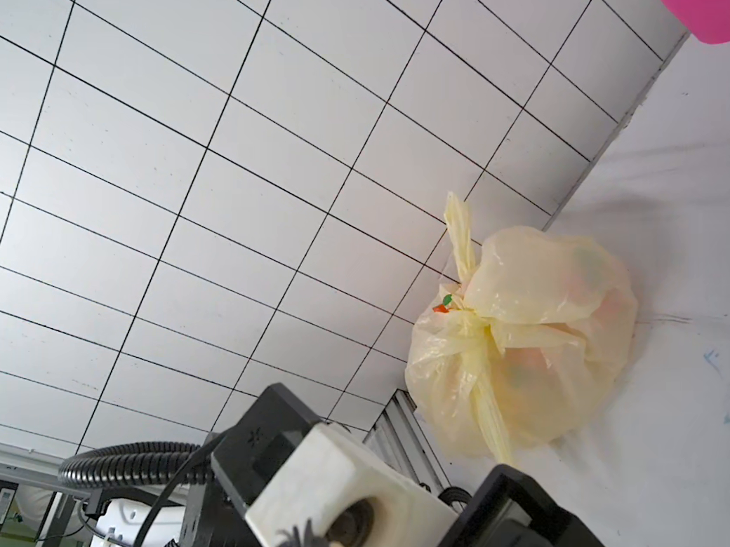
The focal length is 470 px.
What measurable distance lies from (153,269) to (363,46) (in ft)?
1.157

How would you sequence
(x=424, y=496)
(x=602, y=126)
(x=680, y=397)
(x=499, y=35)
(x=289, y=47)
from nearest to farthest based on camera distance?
1. (x=424, y=496)
2. (x=680, y=397)
3. (x=289, y=47)
4. (x=499, y=35)
5. (x=602, y=126)

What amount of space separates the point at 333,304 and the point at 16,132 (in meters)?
0.429

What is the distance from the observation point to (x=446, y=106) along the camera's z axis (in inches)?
23.71

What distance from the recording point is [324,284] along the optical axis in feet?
2.154

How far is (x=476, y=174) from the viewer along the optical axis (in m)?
0.653

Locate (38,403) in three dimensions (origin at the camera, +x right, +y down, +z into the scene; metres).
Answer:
(-0.453, 0.168, 0.588)

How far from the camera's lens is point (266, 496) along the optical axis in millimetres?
113

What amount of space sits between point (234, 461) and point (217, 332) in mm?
537

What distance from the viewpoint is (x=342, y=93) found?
55.6 cm

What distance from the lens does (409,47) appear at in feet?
1.830

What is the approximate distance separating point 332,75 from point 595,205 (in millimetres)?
351

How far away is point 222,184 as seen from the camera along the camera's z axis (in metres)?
0.553

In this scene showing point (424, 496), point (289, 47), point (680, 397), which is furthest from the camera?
point (289, 47)

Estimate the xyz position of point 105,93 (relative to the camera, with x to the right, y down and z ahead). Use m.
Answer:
(-0.276, -0.177, 0.472)

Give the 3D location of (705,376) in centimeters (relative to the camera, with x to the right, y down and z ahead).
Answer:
(29.4, 8.6, 45.6)

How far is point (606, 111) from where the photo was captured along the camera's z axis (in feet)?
2.200

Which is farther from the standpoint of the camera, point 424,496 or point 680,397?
point 680,397

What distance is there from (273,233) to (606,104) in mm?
460

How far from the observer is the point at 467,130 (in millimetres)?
624

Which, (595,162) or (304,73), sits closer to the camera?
(304,73)

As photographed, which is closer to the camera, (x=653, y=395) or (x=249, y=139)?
(x=653, y=395)

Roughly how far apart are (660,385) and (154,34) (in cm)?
59.0
